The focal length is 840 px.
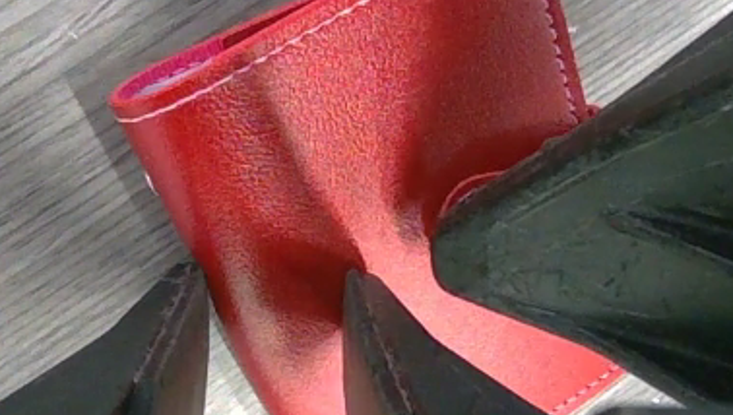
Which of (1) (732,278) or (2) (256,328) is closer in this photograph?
(1) (732,278)

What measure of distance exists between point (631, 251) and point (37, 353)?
0.098m

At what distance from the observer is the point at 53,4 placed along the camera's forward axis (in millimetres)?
122

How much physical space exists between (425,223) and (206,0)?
0.176 feet

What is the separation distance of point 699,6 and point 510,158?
2.46 inches

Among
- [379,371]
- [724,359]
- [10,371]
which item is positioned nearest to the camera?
[379,371]

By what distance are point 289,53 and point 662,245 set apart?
0.059 metres

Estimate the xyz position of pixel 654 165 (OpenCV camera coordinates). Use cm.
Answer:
(3.4, -0.5, 10.5)

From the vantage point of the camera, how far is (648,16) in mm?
176

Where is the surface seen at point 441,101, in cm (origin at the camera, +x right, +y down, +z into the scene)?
(1.2, -1.8, 14.1)

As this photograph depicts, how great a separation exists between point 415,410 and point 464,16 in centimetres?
7.4

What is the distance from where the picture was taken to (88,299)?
14.3 cm

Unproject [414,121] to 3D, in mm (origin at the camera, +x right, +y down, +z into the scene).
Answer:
(7, -14, 140)

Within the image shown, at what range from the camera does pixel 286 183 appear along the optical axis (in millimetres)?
134

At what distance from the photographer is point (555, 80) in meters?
0.150

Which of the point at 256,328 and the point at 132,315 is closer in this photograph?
the point at 132,315

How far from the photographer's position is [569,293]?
0.127 metres

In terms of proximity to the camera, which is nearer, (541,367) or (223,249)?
(223,249)

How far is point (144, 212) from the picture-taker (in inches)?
5.57

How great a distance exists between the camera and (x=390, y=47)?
0.133m

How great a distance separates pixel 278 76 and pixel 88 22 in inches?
1.22

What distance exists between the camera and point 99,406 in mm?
83

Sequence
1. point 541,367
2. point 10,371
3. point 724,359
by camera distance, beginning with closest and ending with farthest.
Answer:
point 724,359 < point 10,371 < point 541,367
